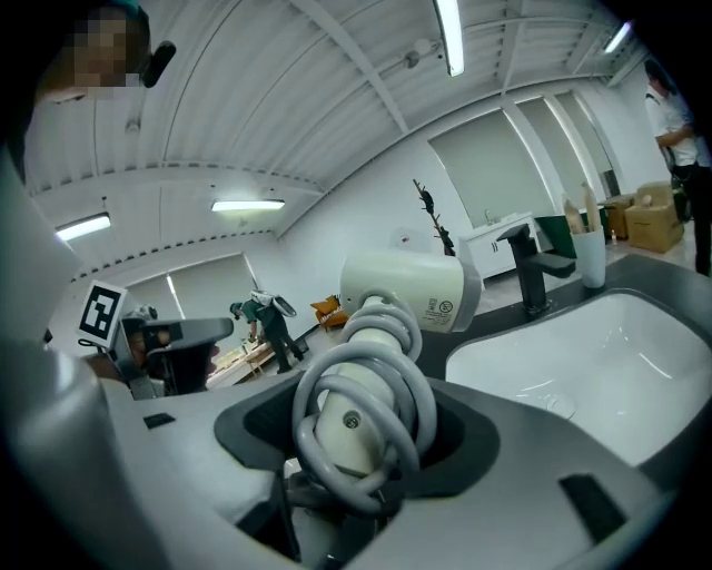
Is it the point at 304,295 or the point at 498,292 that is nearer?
the point at 498,292

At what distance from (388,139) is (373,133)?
11.72 inches

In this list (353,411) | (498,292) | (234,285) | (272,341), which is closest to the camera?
(353,411)

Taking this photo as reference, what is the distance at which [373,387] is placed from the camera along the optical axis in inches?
2.92

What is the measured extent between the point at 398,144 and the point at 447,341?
3.365 meters

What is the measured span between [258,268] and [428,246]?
3639 millimetres

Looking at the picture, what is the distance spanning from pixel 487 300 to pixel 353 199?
283.9 centimetres

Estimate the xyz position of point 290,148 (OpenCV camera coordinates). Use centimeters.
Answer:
(-86.4, -182.3, 175.3)

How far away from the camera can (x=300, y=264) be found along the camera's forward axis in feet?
13.315

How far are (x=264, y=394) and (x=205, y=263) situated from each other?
401.3 cm

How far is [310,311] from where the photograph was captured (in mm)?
4430

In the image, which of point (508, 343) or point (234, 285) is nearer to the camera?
point (508, 343)

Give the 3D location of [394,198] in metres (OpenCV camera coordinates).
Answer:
(0.673, -1.569, 2.738)

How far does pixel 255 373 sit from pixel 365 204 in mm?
3817

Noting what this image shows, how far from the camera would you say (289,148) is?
1.745 meters

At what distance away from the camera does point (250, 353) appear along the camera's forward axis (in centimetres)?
261.6

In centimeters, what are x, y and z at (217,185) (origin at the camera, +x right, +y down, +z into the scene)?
(-185.1, -135.3, 164.1)

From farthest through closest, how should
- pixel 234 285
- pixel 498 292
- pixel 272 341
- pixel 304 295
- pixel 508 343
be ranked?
pixel 304 295 > pixel 234 285 > pixel 272 341 > pixel 498 292 > pixel 508 343

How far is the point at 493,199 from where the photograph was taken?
204.7 centimetres

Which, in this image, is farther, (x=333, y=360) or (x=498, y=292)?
(x=498, y=292)

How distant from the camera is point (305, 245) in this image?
12.634 ft

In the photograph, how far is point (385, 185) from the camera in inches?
107.48

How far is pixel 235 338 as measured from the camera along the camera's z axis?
2867 millimetres
